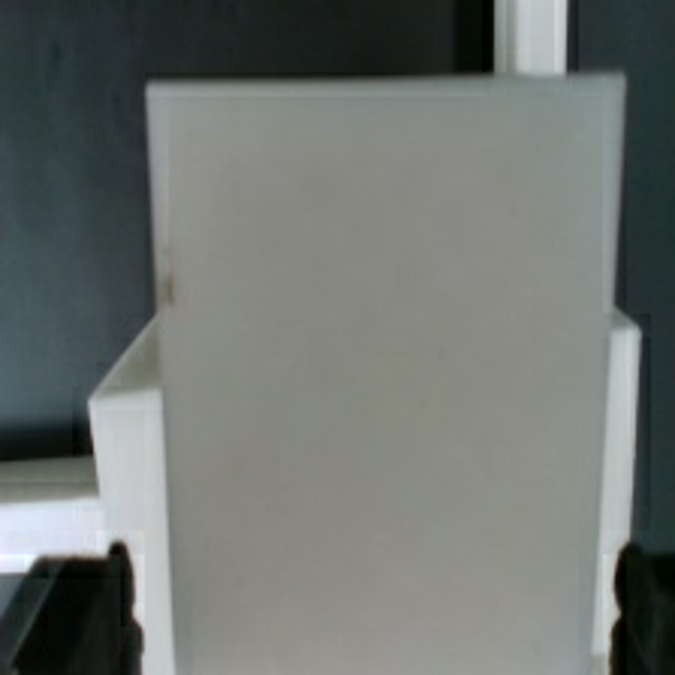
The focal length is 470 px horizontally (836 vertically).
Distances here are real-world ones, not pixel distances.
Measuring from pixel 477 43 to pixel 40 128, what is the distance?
8.11 inches

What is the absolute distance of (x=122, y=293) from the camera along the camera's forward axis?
0.780 feet

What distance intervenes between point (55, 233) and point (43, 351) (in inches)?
1.39

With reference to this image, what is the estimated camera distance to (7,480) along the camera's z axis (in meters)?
0.24

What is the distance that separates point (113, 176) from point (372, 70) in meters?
0.13

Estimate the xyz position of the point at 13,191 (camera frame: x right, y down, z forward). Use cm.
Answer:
(-15.9, -3.8, 23.0)

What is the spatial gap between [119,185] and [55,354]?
2.39 inches

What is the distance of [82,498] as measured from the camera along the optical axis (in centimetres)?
22.4

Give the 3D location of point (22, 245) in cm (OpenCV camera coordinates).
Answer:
(-15.7, -2.4, 23.4)

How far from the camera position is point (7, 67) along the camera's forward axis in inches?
8.73

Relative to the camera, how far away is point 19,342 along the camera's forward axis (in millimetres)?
241

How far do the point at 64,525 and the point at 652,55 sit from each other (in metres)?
0.30

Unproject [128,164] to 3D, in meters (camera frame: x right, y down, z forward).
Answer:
(-0.102, -0.045, 0.228)

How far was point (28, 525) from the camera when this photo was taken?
0.22m

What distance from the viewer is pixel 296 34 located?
8.64 inches

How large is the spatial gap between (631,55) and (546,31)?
0.06 metres

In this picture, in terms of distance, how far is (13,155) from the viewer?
0.23m

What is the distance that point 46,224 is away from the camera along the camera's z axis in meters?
0.23
